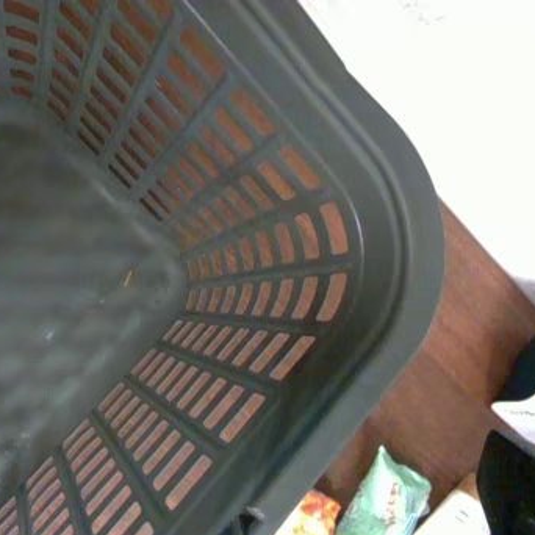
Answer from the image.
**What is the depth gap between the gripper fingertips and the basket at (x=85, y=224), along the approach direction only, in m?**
0.325 meters

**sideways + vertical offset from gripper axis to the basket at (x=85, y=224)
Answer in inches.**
left by 4.8 inches, down by 2.7 inches

